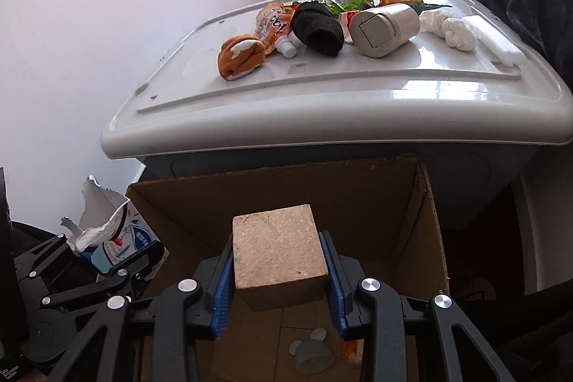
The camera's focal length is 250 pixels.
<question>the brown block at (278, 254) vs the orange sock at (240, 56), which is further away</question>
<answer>I think the orange sock.</answer>
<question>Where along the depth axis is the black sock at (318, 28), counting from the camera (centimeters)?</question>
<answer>Estimated at 20.6 cm.</answer>
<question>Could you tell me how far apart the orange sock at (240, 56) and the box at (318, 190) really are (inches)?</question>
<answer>My estimate is 6.5 in.</answer>
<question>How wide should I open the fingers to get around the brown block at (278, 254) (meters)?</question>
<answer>The brown block at (278, 254): about 0.035 m.</answer>
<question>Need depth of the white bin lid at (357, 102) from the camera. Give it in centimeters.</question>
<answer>The depth is 17.3 cm.</answer>
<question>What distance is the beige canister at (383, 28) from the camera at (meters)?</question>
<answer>I'd say 0.177 m.</answer>
